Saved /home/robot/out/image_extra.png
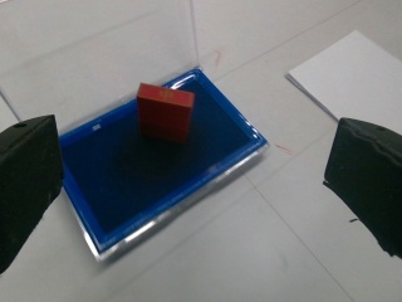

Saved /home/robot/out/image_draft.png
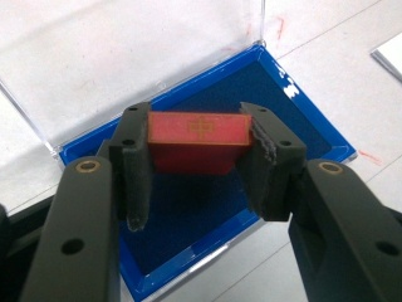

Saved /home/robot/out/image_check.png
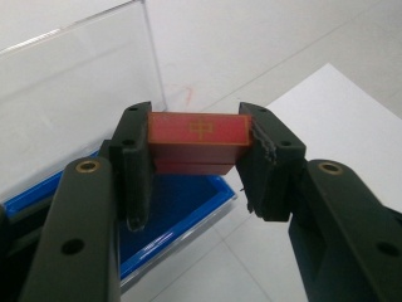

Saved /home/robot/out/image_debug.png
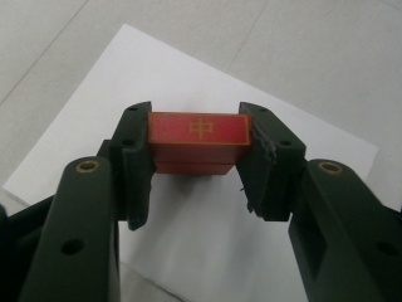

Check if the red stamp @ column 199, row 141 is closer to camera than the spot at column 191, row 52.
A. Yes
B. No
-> A.
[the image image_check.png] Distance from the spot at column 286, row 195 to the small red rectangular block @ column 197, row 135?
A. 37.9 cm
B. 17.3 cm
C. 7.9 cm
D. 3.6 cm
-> D.
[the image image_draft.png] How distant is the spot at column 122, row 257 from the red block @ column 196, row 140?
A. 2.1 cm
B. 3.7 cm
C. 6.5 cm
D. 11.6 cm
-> C.
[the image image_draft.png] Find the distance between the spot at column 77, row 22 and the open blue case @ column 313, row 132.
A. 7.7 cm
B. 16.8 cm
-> B.
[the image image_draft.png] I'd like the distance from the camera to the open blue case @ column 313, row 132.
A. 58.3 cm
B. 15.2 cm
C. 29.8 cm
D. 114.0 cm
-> B.
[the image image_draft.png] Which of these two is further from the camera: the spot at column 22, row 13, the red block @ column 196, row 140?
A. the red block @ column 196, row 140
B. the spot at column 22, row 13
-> B.
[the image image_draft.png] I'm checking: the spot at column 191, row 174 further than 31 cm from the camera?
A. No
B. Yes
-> A.
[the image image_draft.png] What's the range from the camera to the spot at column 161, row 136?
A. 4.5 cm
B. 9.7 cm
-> B.
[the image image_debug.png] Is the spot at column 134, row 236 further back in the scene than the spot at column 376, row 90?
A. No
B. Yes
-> A.
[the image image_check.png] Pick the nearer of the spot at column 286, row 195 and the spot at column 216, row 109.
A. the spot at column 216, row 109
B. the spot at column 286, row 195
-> B.
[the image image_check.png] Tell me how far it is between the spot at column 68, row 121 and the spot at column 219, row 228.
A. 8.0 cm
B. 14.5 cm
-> B.
